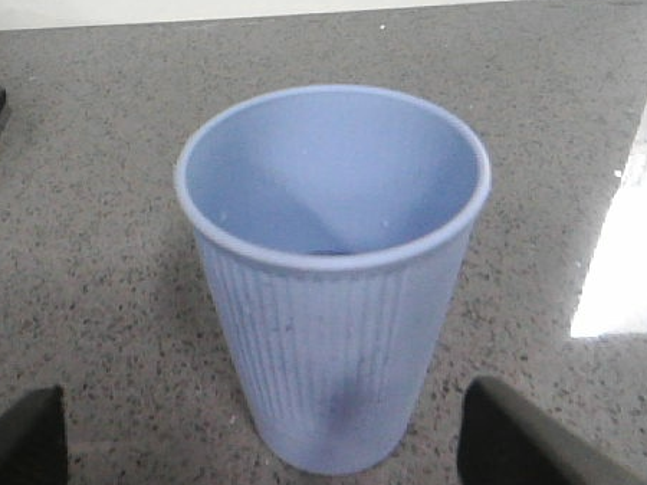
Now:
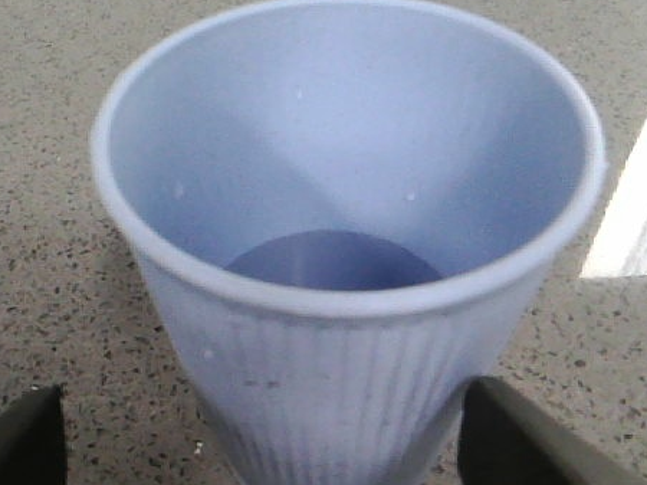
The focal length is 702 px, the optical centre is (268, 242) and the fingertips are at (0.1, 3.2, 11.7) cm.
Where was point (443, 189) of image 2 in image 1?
[406, 217]
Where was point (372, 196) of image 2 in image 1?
[358, 223]
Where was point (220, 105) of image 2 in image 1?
[253, 159]
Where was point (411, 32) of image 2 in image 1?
[378, 110]
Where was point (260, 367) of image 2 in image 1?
[281, 315]
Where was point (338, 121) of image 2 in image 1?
[332, 171]
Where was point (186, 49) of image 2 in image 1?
[230, 122]
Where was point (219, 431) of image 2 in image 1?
[251, 385]
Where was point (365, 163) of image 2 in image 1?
[352, 199]
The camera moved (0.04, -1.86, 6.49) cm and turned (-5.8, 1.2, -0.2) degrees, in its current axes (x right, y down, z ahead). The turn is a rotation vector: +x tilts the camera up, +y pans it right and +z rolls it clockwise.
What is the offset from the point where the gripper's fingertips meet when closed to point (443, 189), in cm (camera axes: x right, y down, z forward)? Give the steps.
Same point in image 1: (406, 217)
Lens distortion: small
With the camera's turn undone = (406, 217) rotated by (5.8, -1.2, 0.2) degrees = (392, 146)
Disparity in x = 392 - 443 = -51 px
Pixels from centre = 392 - 268 = 124 px
Depth = (focal length * move right - pixels from centre * move ahead) / disparity = (702 * 0.04 - 124 * 6.49) / (-51) = (28.08 - 804.76) / (-51) = -776.68 / (-51) = 15.2 cm
Right of the camera = (x - centre x) * depth / focal length = (443 - 268) * 15.2 / 702 = 3.8 cm
Down from the camera = (y - centre y) * depth / focal length = (189 - 242) * 15.2 / 702 = -1.1 cm
From the fingertips = (right, down, depth) - fingertips = (3.8, -1.1, 15.2) - (0.1, 3.2, 11.7) = (3.7, -4.3, 3.5) cm
Between the fingers? no
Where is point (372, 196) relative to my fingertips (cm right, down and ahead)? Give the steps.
Same point in image 1: (358, 223)
Lens distortion: small
With the camera's turn undone = (358, 223) rotated by (5.8, -1.2, 0.2) degrees = (344, 152)
Disparity in y = 152 - 196 = -44 px
Pixels from centre = 152 - 242 = -90 px
Depth = (focal length * move down - pixels from centre * move ahead) / disparity = (702 * (-1.86) - (-90) * 6.49) / (-44) = (-1305.72 - (-584.1)) / (-44) = -721.62 / (-44) = 16.4 cm
Right of the camera = (x - centre x) * depth / focal length = (372 - 268) * 16.4 / 702 = 2.4 cm
Down from the camera = (y - centre y) * depth / focal length = (196 - 242) * 16.4 / 702 = -1.1 cm
From the fingertips = (right, down, depth) - fingertips = (2.4, -1.1, 16.4) - (0.1, 3.2, 11.7) = (2.3, -4.3, 4.7) cm
Between the fingers? no
